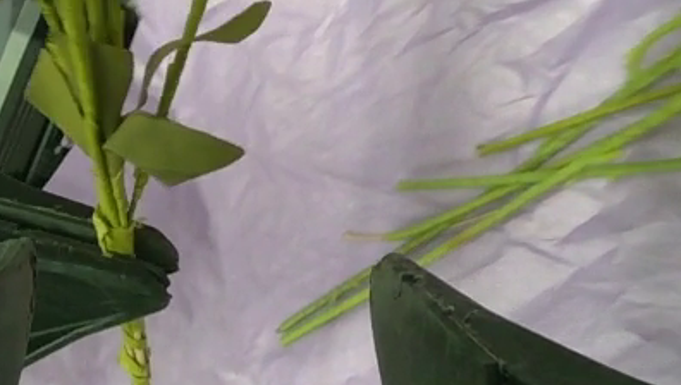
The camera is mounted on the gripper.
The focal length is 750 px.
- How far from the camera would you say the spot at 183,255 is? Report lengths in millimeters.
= 481
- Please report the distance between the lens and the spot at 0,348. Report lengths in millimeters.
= 117
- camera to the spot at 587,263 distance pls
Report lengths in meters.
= 0.338
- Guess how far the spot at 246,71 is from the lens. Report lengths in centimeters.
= 47.6
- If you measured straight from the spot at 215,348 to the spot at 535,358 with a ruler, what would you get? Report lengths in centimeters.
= 39.2
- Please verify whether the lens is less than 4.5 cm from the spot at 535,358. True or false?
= false
